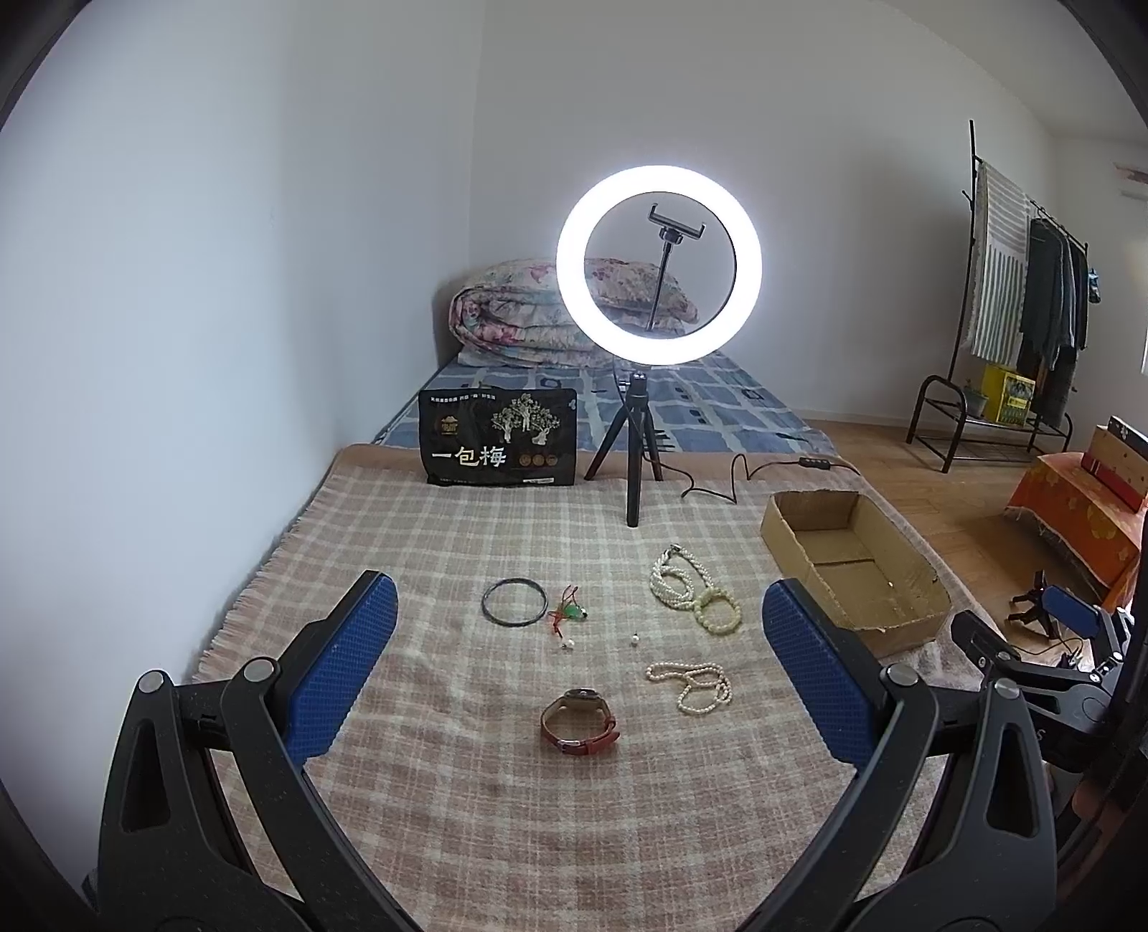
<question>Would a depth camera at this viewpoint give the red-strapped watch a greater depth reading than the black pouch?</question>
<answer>no</answer>
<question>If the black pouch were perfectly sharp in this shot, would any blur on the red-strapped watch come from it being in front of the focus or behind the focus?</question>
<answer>in front of the focus</answer>
